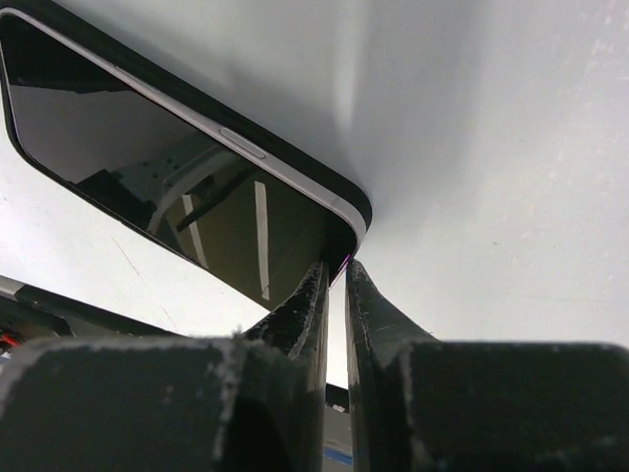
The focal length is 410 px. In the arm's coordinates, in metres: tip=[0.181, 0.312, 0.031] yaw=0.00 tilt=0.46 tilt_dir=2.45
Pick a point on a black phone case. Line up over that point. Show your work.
Black phone case: at (36, 5)
Where the gripper would land: (334, 257)
Offset right in the picture ~ -0.105 m
Offset up in the picture ~ 0.080 m
Picture right, in the arm's axes = (cos(yaw), sin(yaw)) = (cos(0.00), sin(0.00)) = (1.000, 0.000)
Picture up, in the arm's axes = (-sin(yaw), cos(yaw)) = (0.000, 1.000)
Move = offset right * picture right + offset up * picture up = -0.105 * (1.000, 0.000) + 0.080 * (0.000, 1.000) = (-0.105, 0.080) m
Target = tip + move = (0.181, 0.312) + (-0.105, 0.080) = (0.076, 0.392) m
Length of the move = sqrt((-0.105)**2 + 0.080**2) = 0.132 m
Lined up to begin with (within 0.02 m)? 0.132 >= 0.02, so no
